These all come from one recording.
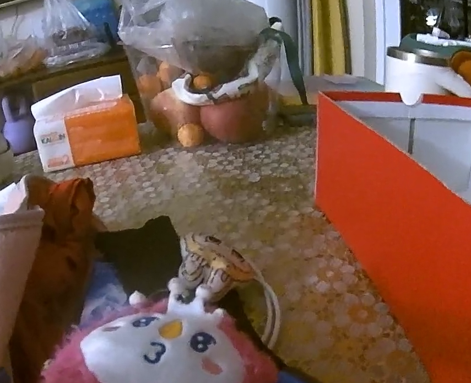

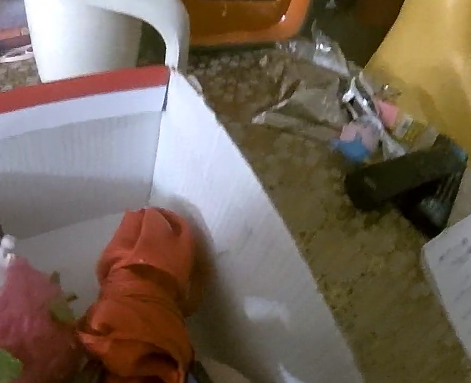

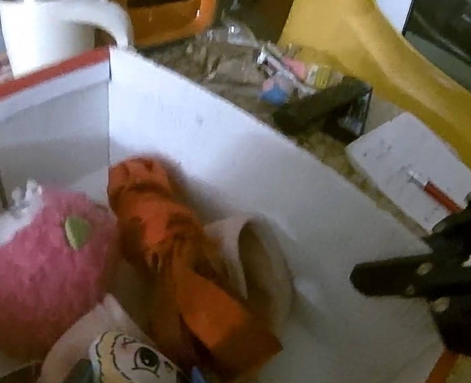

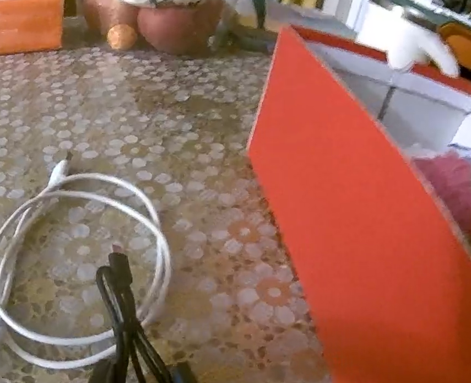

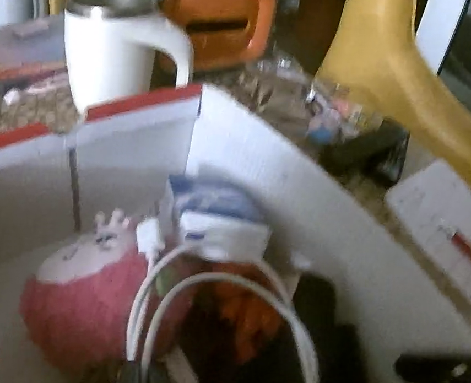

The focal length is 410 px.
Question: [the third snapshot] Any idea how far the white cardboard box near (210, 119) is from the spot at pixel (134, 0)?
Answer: 277 millimeters

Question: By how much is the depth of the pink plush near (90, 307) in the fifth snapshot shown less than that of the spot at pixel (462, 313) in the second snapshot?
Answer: 106 millimeters

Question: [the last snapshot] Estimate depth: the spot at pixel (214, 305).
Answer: 208 millimeters

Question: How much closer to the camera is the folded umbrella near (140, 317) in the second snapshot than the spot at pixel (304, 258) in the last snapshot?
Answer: 128 millimeters

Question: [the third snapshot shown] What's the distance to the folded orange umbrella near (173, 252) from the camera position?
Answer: 199 millimeters

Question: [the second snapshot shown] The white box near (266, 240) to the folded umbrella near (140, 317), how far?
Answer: 52 millimeters

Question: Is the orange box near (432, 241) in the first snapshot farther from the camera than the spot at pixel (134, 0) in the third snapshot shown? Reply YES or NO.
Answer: NO

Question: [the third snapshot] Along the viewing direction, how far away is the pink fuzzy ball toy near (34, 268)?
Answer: 158 millimeters

